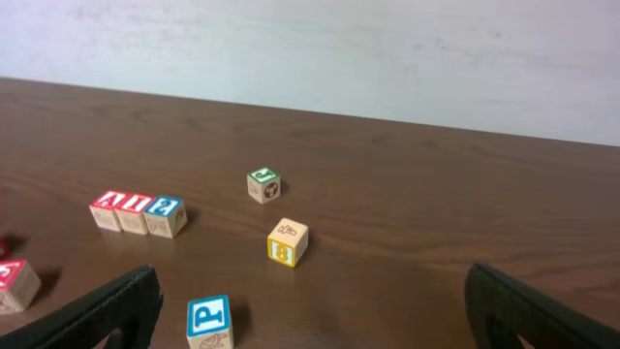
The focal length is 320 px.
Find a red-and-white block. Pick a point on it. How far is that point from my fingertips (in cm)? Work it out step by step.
Where the fingertips would meet: pixel (306, 288), depth ≈ 9.5 cm
Red-and-white block: pixel (104, 206), depth ≈ 32.6 cm
Forward = object depth - fingertip depth = 32.6 - 9.5 = 23.1 cm
Right of the fingertips ≈ -21.2 cm
Down from the fingertips ≈ 0.1 cm
Total distance = √(forward² + right² + down²) = √(23.1² + (-21.2)² + 0.1²) = 31.4 cm
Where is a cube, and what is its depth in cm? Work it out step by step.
Position in the image: (20, 281)
Edge pixels: (20, 260), (20, 311)
Span in the image = 311 - 260 = 51 px
Actual span ≈ 4.1 cm
Distance from the camera = focal length × actual span / span in the image = 320 × 4.1 / 51 = 25.7 cm
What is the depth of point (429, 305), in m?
0.278
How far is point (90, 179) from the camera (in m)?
0.412
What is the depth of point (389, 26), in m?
0.542
